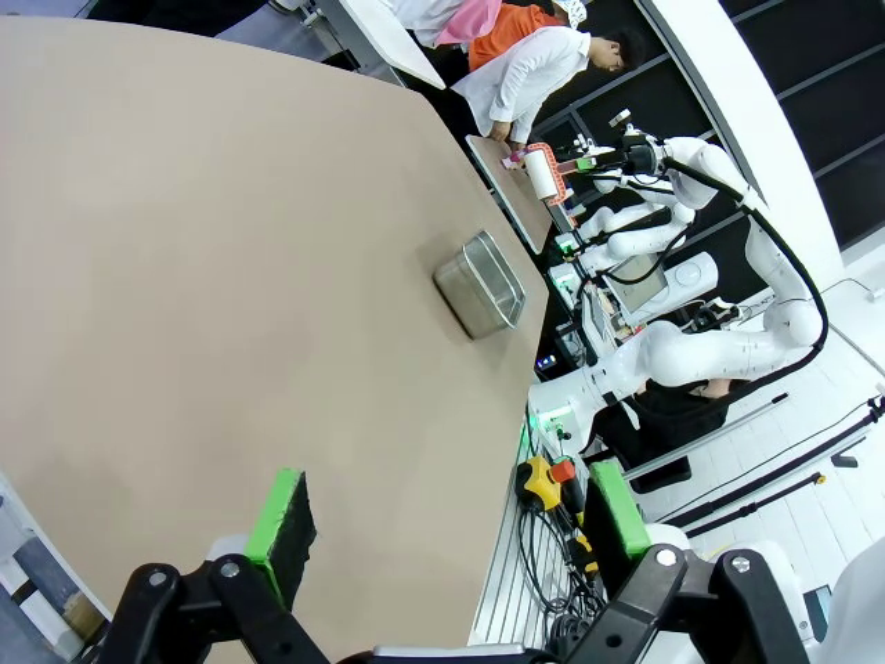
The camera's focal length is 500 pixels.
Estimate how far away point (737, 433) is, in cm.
308.3
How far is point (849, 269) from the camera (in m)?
3.585
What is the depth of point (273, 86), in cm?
50.6
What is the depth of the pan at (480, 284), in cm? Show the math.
True size ≈ 11.1 cm
Edges: (458, 252), (505, 328)
Size in pixels = √((505 - 458)² + (328 - 252)²) = 89 px
Depth = focal length × true size / size in pixels = 500 × 11.1 / 89 = 62.4 cm
